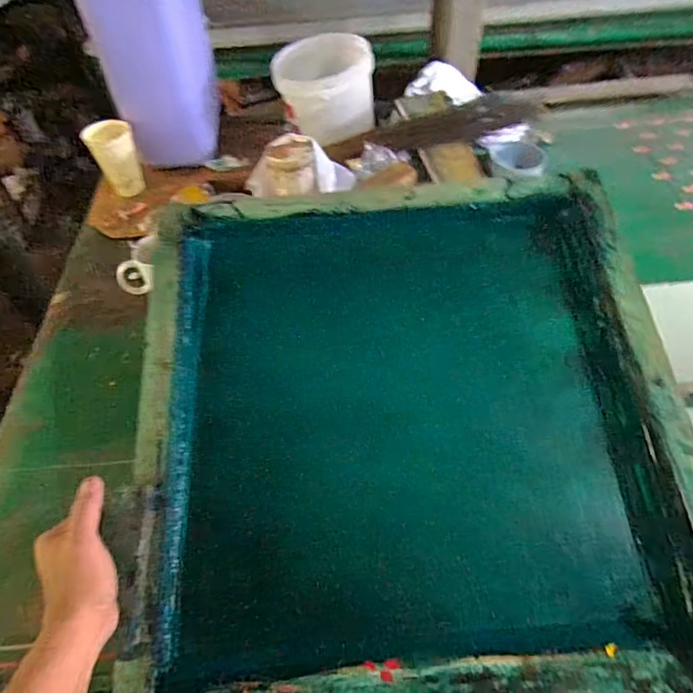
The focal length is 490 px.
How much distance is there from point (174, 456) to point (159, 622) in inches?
6.68

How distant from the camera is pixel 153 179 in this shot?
3.561 feet

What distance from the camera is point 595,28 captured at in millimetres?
1810

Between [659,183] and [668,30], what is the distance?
1.141 meters

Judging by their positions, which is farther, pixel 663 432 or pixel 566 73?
pixel 566 73

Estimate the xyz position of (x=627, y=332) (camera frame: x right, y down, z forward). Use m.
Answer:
(0.342, -0.017, 0.598)

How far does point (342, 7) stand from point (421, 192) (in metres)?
1.549

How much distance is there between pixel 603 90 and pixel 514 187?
1653 millimetres

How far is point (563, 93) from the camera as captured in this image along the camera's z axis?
2007 millimetres

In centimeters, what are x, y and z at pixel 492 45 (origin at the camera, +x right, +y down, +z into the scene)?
(59.2, -122.0, 199.1)

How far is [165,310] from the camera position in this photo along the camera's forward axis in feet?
2.090

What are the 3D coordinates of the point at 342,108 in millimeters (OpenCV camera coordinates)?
(-8, -508, 1049)

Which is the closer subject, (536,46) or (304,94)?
(304,94)

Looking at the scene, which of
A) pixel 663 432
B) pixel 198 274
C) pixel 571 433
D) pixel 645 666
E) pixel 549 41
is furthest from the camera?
pixel 549 41

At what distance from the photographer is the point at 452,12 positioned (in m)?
1.104

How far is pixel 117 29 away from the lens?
2.922 ft

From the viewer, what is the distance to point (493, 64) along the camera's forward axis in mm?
2040

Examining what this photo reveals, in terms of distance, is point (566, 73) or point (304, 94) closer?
point (304, 94)

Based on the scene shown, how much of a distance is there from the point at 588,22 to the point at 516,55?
27.2 centimetres

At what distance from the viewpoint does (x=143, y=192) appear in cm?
107.4

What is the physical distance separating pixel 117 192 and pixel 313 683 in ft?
3.200

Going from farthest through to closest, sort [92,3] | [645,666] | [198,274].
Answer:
[92,3]
[198,274]
[645,666]

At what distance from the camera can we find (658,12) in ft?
5.580
